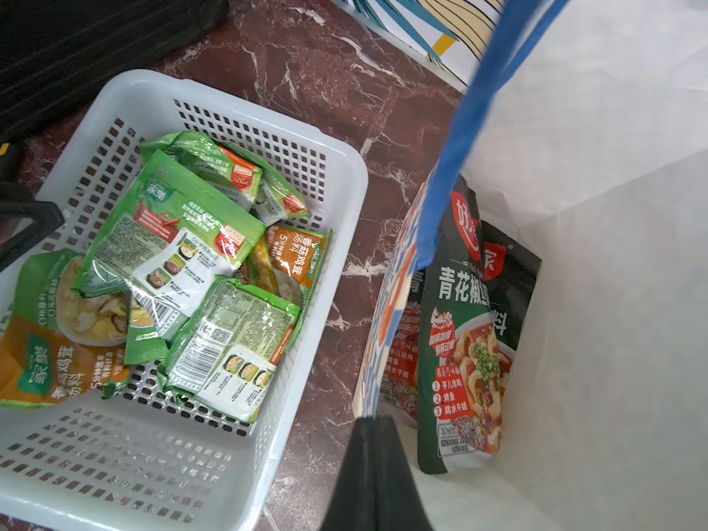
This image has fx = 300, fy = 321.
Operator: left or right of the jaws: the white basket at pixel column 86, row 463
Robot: left
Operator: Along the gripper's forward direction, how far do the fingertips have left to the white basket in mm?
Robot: about 96 mm
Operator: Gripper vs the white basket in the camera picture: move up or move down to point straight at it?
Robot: down
